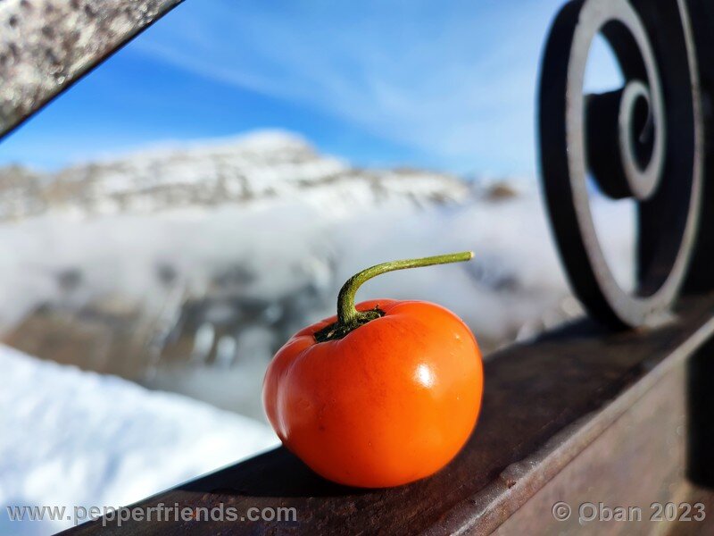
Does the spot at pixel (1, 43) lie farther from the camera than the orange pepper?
no
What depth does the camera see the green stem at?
113 mm
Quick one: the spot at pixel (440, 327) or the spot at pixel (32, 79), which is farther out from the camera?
the spot at pixel (440, 327)
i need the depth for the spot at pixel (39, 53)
69 mm
